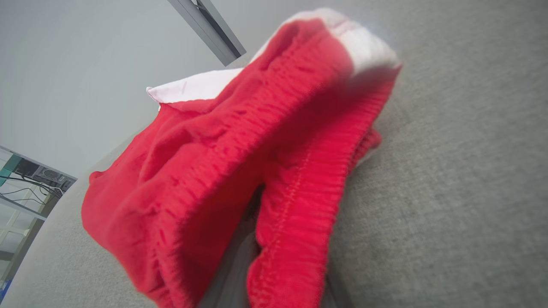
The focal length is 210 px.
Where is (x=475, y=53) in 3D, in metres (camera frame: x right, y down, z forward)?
(0.084, -0.048, 0.084)

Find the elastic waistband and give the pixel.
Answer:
(296,193)

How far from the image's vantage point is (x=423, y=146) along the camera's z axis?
0.257 feet

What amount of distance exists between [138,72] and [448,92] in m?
0.68

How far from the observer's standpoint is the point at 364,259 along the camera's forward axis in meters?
0.07

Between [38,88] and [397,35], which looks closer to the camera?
[397,35]

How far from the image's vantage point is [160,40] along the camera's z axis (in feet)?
1.63

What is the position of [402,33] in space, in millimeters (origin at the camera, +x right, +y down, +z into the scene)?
(70, -75, 113)

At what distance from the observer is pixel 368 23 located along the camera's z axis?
136mm

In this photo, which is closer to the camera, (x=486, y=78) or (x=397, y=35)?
(x=486, y=78)

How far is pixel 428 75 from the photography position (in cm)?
9.2

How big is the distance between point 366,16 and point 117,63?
2.096ft

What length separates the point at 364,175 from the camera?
86 millimetres

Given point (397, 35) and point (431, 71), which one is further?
point (397, 35)

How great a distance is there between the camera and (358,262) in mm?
72

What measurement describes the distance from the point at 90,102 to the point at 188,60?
1.193 feet

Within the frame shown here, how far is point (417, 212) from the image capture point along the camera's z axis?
0.228ft
